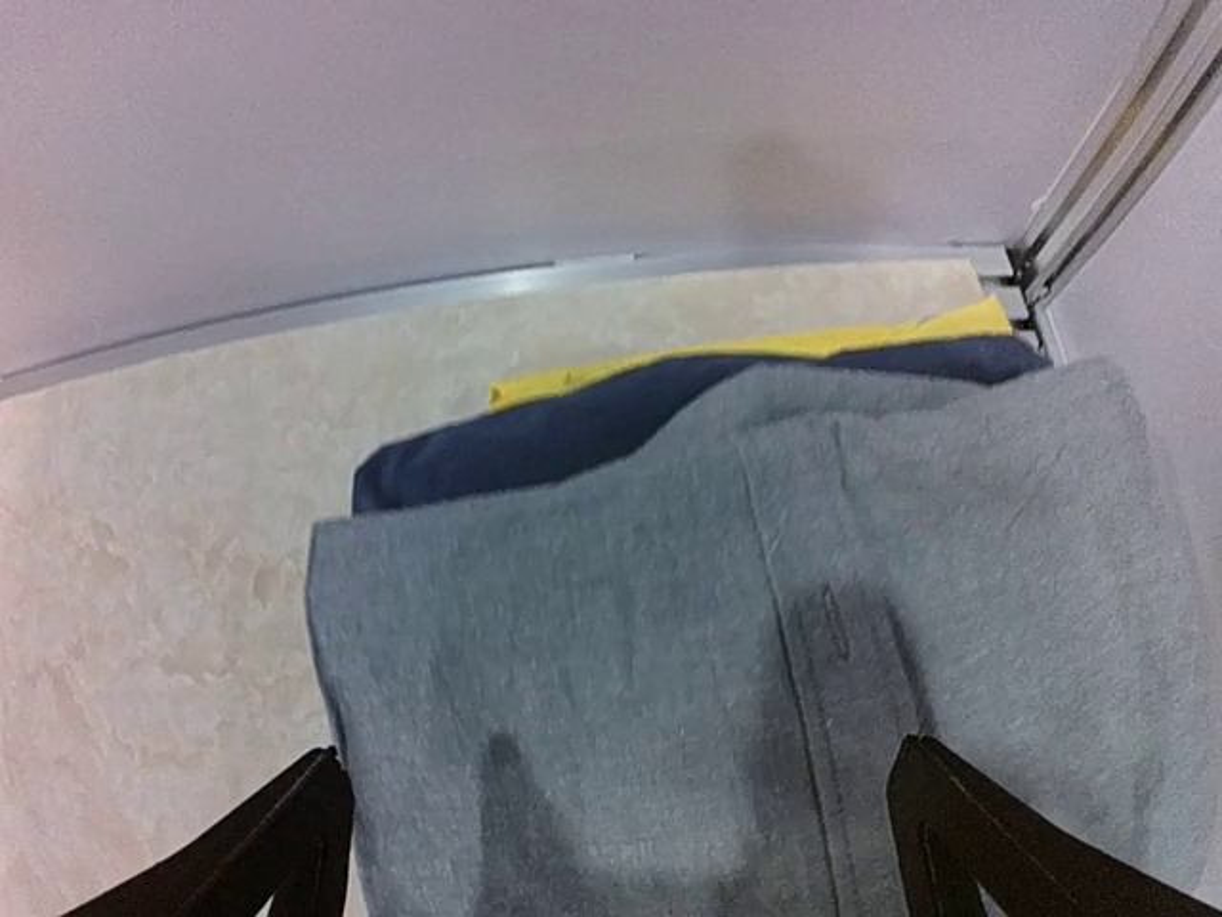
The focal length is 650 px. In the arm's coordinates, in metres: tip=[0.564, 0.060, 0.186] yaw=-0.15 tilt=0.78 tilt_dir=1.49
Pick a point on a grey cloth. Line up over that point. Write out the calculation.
Grey cloth: pixel (764, 612)
Spot straight below the gripper: (636, 756)
Error right in the picture ≈ 0.031 m
Error up in the picture ≈ 0.034 m
Picture right, in the arm's axes = (cos(yaw), sin(yaw)) = (cos(-0.15), sin(-0.15)) = (0.989, -0.149)
Picture up, in the arm's axes = (-sin(yaw), cos(yaw)) = (0.149, 0.989)
Move = error right × picture right + error up × picture up = 0.031 × (0.989, -0.149) + 0.034 × (0.149, 0.989) = (0.036, 0.029) m
New position = tip + move = (0.564, 0.060) + (0.036, 0.029) = (0.600, 0.089) m
Length of the move = √(0.036² + 0.029²) = 0.046 m
Already lined up (within 0.02 m)? 0.046 ≥ 0.02, so no
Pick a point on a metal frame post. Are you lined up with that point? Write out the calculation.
Metal frame post: pixel (1116, 144)
Spot straight below the gripper: (636, 756)
Error right in the picture ≈ 0.244 m
Error up in the picture ≈ 0.233 m
Picture right, in the arm's axes = (cos(yaw), sin(yaw)) = (cos(-0.15), sin(-0.15)) = (0.989, -0.149)
Picture up, in the arm's axes = (-sin(yaw), cos(yaw)) = (0.149, 0.989)
Move = error right × picture right + error up × picture up = 0.244 × (0.989, -0.149) + 0.233 × (0.149, 0.989) = (0.276, 0.194) m
New position = tip + move = (0.564, 0.060) + (0.276, 0.194) = (0.840, 0.254) m
Length of the move = √(0.276² + 0.194²) = 0.337 m
Lined up (within 0.02 m)? 0.337 ≥ 0.02, so no
